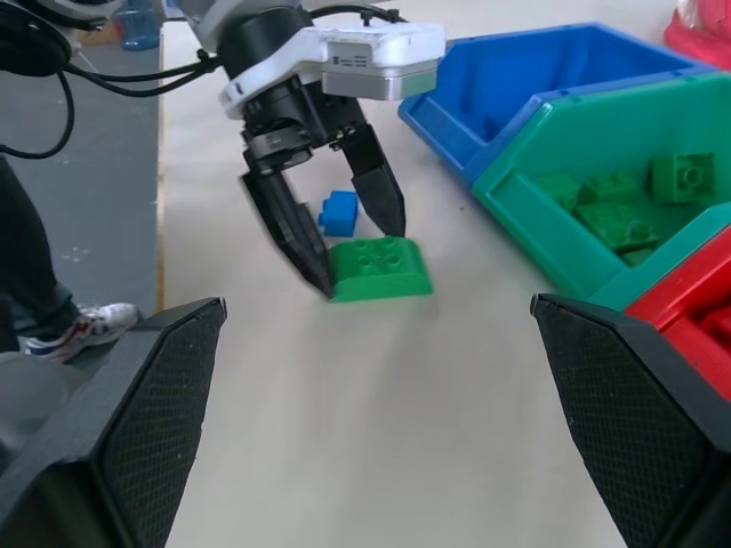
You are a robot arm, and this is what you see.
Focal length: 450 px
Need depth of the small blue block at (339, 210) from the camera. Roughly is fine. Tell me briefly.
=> The distance between the lens and the small blue block at (339, 210) is 286 mm.
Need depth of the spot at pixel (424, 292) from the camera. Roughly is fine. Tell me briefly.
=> The distance between the lens and the spot at pixel (424, 292) is 253 mm.
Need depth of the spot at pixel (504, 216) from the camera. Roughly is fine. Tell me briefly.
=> The distance between the lens and the spot at pixel (504, 216) is 261 mm.
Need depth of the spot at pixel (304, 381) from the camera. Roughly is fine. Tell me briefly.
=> The distance between the lens and the spot at pixel (304, 381) is 218 mm.
